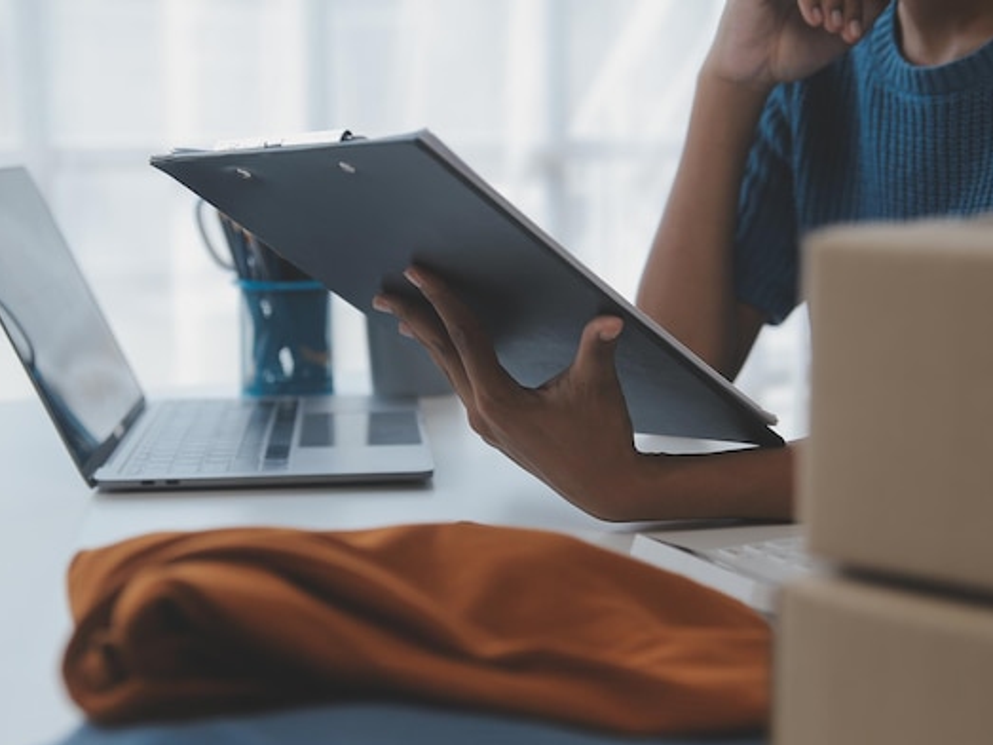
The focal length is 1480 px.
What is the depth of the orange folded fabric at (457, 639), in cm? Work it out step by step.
Edge pixels: (74, 621), (769, 630)
Actual span: about 23.7 cm
Span in the image = sqrt((769 - 74)^2 + (630 - 621)^2) = 695 px
Depth = focal length * actual span / span in the image = 1480 * 23.7 / 695 = 50.5 cm
